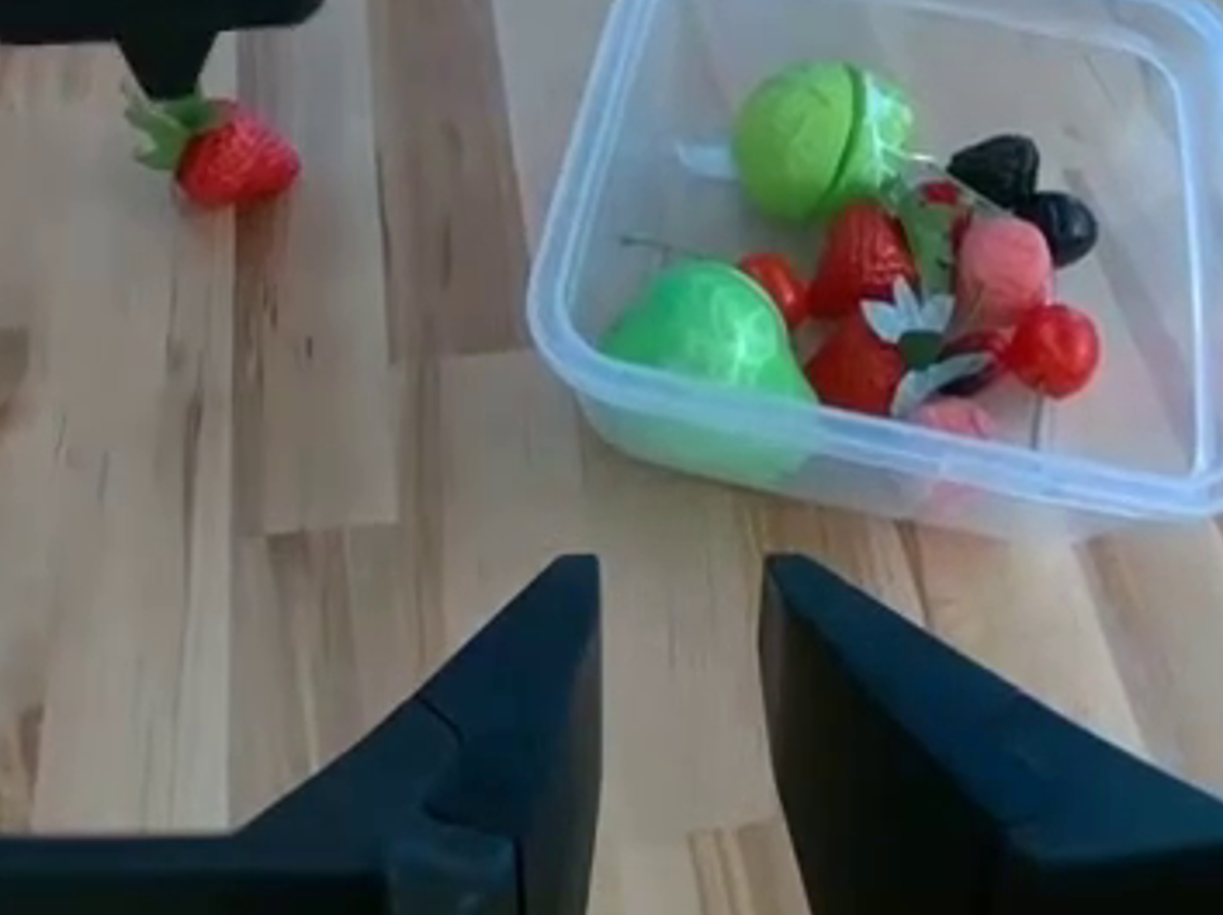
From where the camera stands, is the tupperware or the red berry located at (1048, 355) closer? The red berry
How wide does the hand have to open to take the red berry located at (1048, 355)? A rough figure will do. 23 millimetres
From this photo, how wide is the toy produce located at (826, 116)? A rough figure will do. 51 millimetres
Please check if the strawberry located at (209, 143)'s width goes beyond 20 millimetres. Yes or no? Yes
